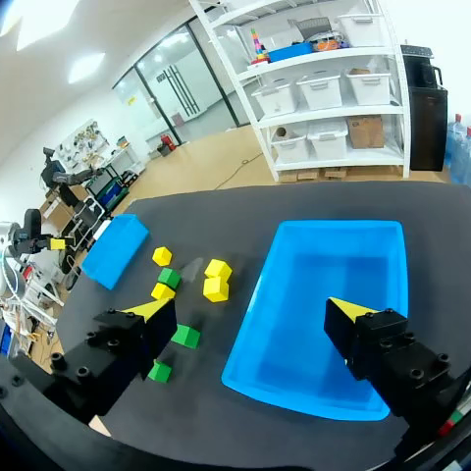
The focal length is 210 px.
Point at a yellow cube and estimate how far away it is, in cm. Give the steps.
Location: (215, 287)
Edge pixels: (203, 289), (228, 289)
Size in the image = 228 - 203 = 25 px
Physical size: about 4.0 cm
Depth = focal length * physical size / size in the image = 210 * 4.0 / 25 = 33.6 cm
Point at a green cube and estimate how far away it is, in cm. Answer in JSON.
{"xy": [169, 277], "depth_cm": 37.4}
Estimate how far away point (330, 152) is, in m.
1.402
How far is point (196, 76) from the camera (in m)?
2.804
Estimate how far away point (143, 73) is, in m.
2.820
